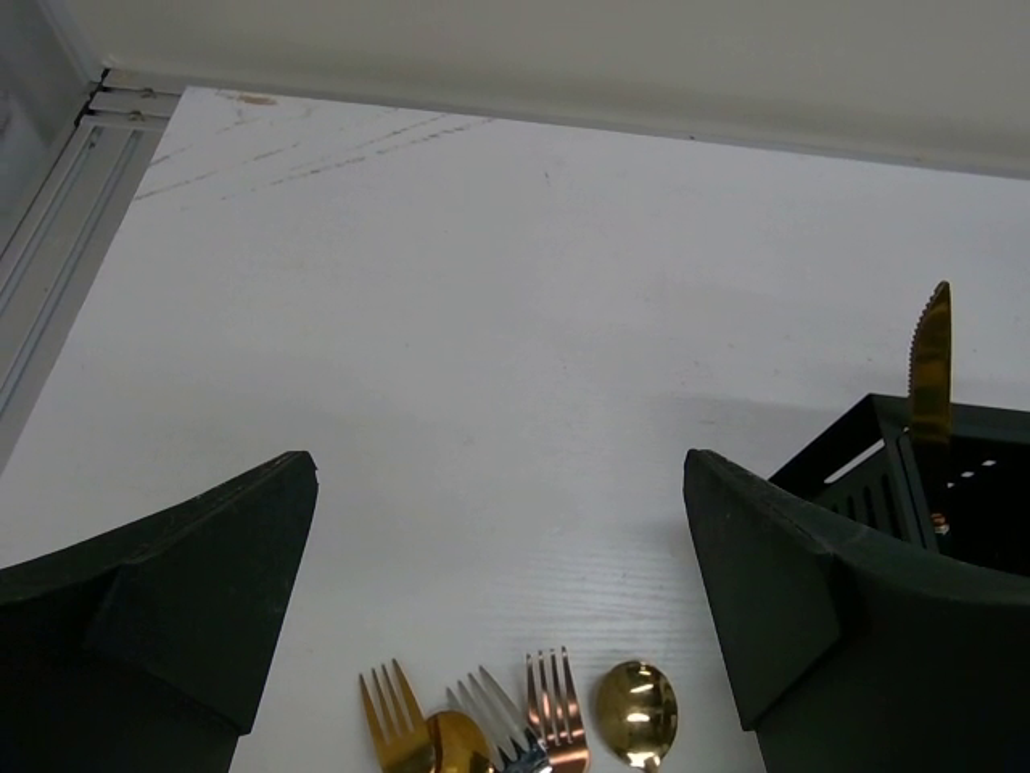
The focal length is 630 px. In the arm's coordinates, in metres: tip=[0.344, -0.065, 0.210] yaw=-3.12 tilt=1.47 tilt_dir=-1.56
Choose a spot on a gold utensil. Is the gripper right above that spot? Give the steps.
Gold utensil: pixel (406, 749)
Spot straight below the gripper: (464, 641)
Gap right in the image ≈ -0.024 m
Gap up in the image ≈ -0.048 m
Image right, in the arm's axes = (cos(yaw), sin(yaw)) = (cos(-3.12), sin(-3.12)) = (-1.000, -0.022)
Image up, in the arm's axes = (-sin(yaw), cos(yaw)) = (0.022, -1.000)
Move = gap right × image right + gap up × image up = -0.024 × (-1.000, -0.022) + (-0.048) × (0.022, -1.000) = (0.023, 0.049) m
New position = tip + move = (0.344, -0.065) + (0.023, 0.049) = (0.367, -0.016) m
Distance to move = √(0.023² + 0.049²) = 0.054 m
Lined up (within 0.02 m)? 0.054 ≥ 0.02, so no
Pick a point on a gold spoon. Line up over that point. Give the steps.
Gold spoon: pixel (638, 712)
Spot straight below the gripper: (464, 641)
Gap right in the image ≈ 0.080 m
Gap up in the image ≈ -0.034 m
Image right, in the arm's axes = (cos(yaw), sin(yaw)) = (cos(-3.12), sin(-3.12)) = (-1.000, -0.022)
Image up, in the arm's axes = (-sin(yaw), cos(yaw)) = (0.022, -1.000)
Move = gap right × image right + gap up × image up = 0.080 × (-1.000, -0.022) + (-0.034) × (0.022, -1.000) = (-0.081, 0.032) m
New position = tip + move = (0.344, -0.065) + (-0.081, 0.032) = (0.263, -0.033) m
Distance to move = √((-0.081)² + 0.032²) = 0.087 m
Lined up already (within 0.02 m)? 0.087 ≥ 0.02, so no
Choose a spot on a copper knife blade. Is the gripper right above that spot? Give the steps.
Copper knife blade: pixel (931, 342)
Spot straight below the gripper: (464, 641)
Gap right in the image ≈ 0.160 m
Gap up in the image ≈ 0.072 m
Image right, in the arm's axes = (cos(yaw), sin(yaw)) = (cos(-3.12), sin(-3.12)) = (-1.000, -0.022)
Image up, in the arm's axes = (-sin(yaw), cos(yaw)) = (0.022, -1.000)
Move = gap right × image right + gap up × image up = 0.160 × (-1.000, -0.022) + 0.072 × (0.022, -1.000) = (-0.158, -0.076) m
New position = tip + move = (0.344, -0.065) + (-0.158, -0.076) = (0.186, -0.141) m
Distance to move = √((-0.158)² + (-0.076)²) = 0.175 m
Lined up (within 0.02 m)? 0.175 ≥ 0.02, so no
